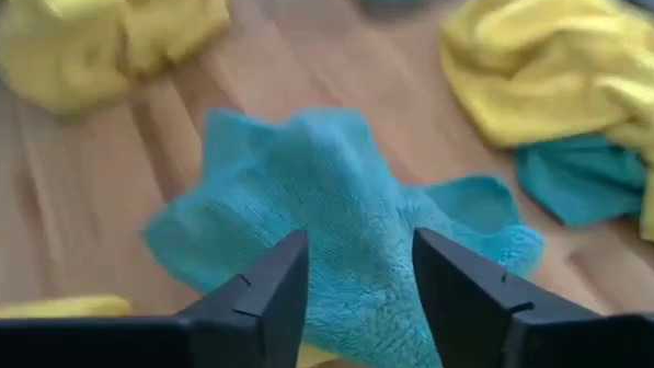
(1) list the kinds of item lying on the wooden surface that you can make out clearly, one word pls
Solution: cloths
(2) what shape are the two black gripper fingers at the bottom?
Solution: angled, tapering wedges
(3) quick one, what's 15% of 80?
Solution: 12
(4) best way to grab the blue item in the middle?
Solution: Pinch one of its raised folds and lift slowly.
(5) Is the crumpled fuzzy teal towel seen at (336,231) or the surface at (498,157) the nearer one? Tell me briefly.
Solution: Should be the crumpled fuzzy teal towel seen at (336,231).
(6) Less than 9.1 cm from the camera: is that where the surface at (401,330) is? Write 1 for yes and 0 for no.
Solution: 0
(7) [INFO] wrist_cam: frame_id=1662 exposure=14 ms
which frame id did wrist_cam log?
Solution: 1662
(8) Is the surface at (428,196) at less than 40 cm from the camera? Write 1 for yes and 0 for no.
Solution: 1
